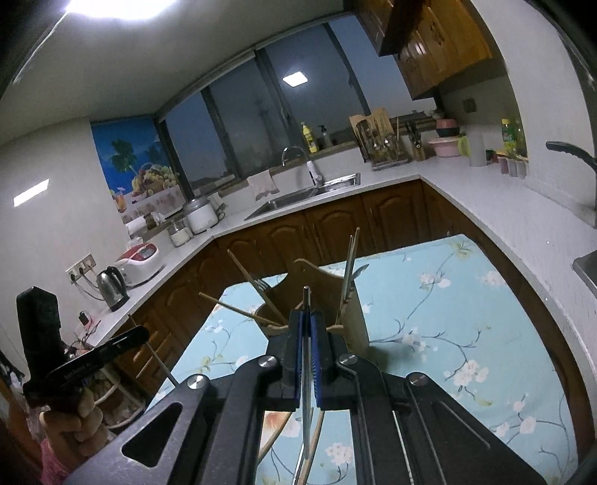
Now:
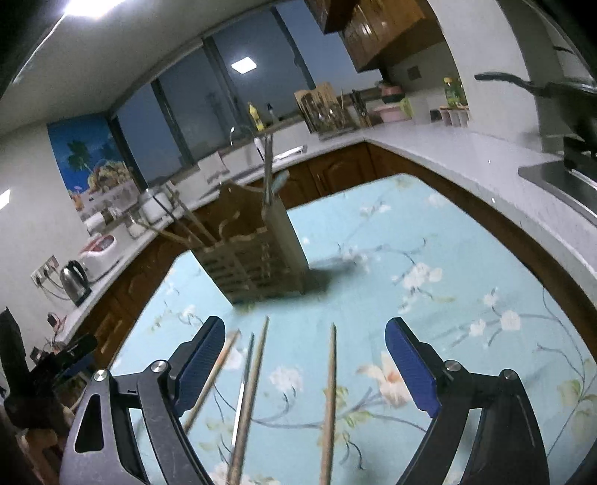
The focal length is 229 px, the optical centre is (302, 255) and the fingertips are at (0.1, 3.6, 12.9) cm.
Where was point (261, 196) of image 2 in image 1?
[337, 287]
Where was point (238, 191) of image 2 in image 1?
[311, 271]
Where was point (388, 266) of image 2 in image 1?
[443, 358]
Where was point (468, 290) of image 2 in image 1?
[505, 394]
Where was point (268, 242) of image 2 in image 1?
[340, 334]
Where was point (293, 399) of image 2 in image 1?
[345, 471]
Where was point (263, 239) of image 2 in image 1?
[337, 333]
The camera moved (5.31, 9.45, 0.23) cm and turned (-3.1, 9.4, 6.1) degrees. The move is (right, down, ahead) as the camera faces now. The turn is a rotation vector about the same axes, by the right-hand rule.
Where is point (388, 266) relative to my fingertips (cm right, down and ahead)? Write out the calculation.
In image 1: (443, 358)
Lens distortion: too large to triangulate
Depth: about 28.1 cm
Right of the camera: about 11.1 cm
Down from the camera: about 1.5 cm
Offset = (right, down, depth) - fingertips = (11.1, 1.5, 28.1) - (0.1, 3.6, 12.9) = (11.0, -2.1, 15.2) cm
Between the fingers? no
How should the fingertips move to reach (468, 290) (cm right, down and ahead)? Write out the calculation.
In image 1: (505, 394)
Lens distortion: too large to triangulate
Depth: about 19.5 cm
Right of the camera: about 17.8 cm
Down from the camera: about 3.7 cm
Offset = (right, down, depth) - fingertips = (17.8, 3.7, 19.5) - (0.1, 3.6, 12.9) = (17.7, 0.1, 6.6) cm
Between the fingers? no
